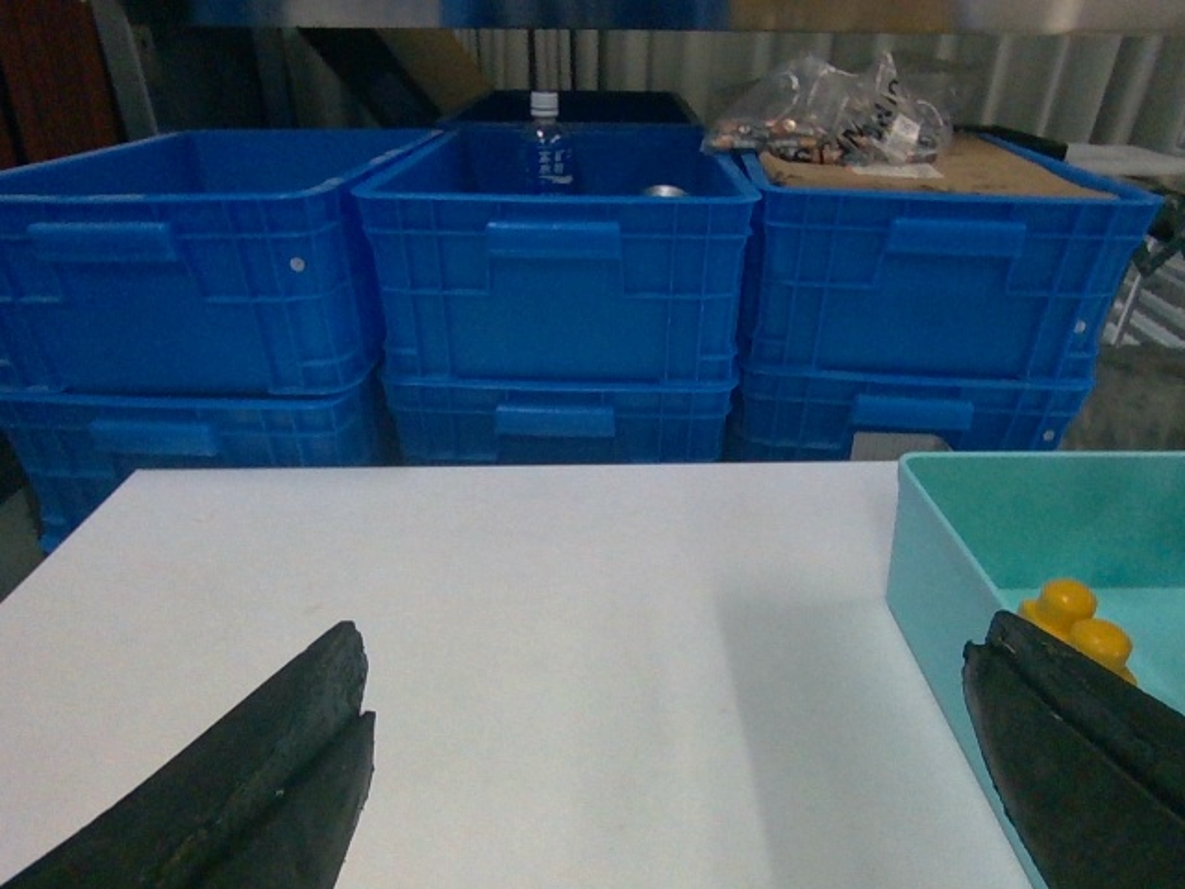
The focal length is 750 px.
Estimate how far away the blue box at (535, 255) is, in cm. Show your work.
True span: about 29.2 cm
Opposite edges: (374, 255), (743, 255)
Span in pixels = 743 - 374 = 369 px
Depth = focal length * true span / span in pixels = 750 * 29.2 / 369 = 59.3 cm
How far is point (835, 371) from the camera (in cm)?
67.8
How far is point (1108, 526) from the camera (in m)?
0.466
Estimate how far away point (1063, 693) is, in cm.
8.4
